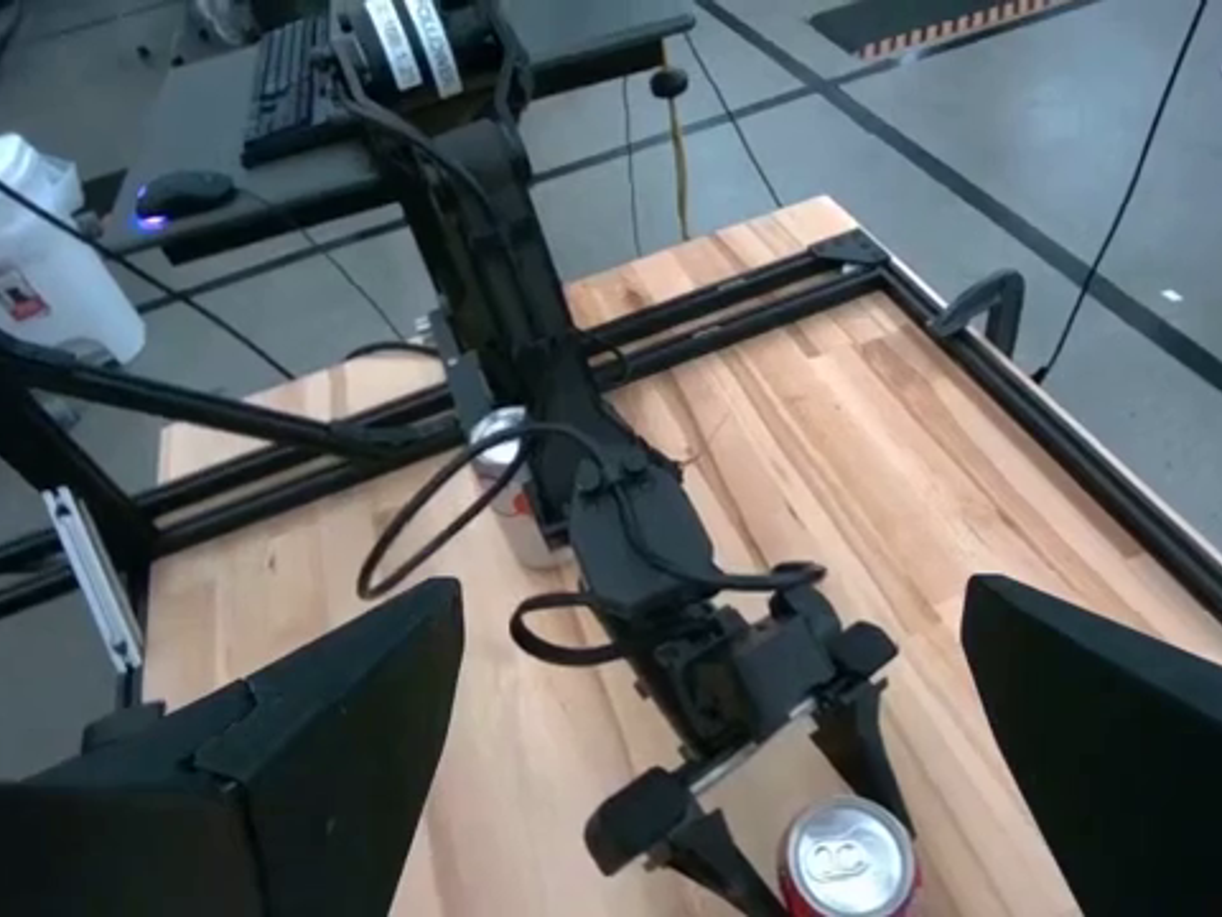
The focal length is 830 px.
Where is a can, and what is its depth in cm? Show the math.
Position in the image: (846, 869)
Endpoints: (782, 857), (915, 857)
Apparent span = 915 - 782 = 133 px
Physical span ~ 5.6 cm
Depth = focal length * physical span / apparent span = 830 * 5.6 / 133 = 34.9 cm
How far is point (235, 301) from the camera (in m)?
2.564
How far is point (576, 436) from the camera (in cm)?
39.8
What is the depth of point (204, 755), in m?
0.061
